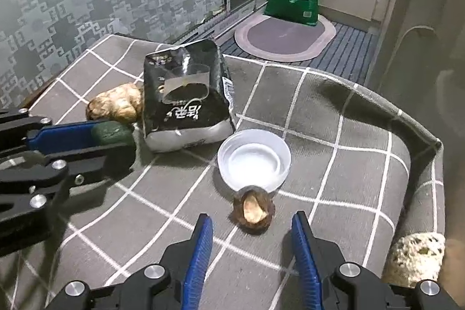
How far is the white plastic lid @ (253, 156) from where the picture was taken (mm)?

160mm

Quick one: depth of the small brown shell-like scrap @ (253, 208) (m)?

0.131m

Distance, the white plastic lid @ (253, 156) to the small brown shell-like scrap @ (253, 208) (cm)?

3.9cm

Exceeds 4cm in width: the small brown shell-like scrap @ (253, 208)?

nope

